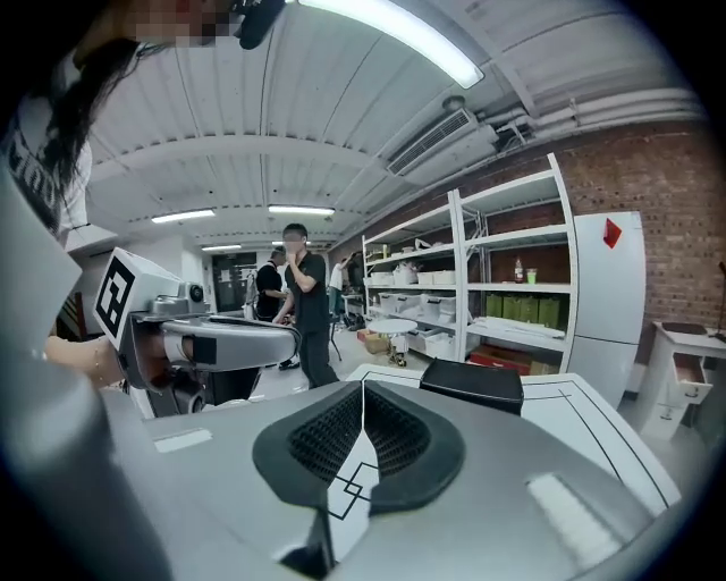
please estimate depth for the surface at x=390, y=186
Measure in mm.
3046 mm from the camera.
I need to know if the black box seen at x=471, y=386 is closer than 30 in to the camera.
yes
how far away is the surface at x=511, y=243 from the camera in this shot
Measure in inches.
Approximately 54.3 in.
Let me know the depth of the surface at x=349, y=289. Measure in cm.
About 483.2 cm from the camera.
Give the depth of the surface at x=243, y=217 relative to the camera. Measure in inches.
That's 141.2 in.
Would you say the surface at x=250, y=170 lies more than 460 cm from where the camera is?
no
